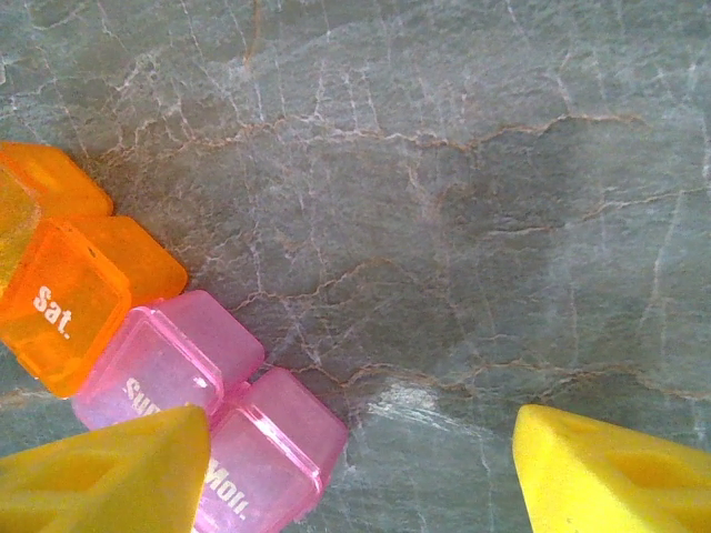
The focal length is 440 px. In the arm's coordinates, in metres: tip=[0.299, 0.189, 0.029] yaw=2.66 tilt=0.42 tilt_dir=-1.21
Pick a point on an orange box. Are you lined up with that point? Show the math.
Orange box: pixel (87, 269)
Going straight down, the gripper lands at: (379, 397)
Offset right in the picture ≈ -0.061 m
Offset up in the picture ≈ 0.032 m
Picture right, in the arm's axes = (cos(yaw), sin(yaw)) = (cos(2.66), sin(2.66)) = (-0.886, 0.463)
Picture up, in the arm's axes = (-sin(yaw), cos(yaw)) = (-0.463, -0.886)
Move = offset right × picture right + offset up × picture up = -0.061 × (-0.886, 0.463) + 0.032 × (-0.463, -0.886) = (0.039, -0.057) m
Goal = tip + move = (0.299, 0.189) + (0.039, -0.057) = (0.338, 0.132) m
Length of the move = √(0.039² + (-0.057)²) = 0.069 m
Lined up (within 0.02 m)? 0.069 ≥ 0.02, so no
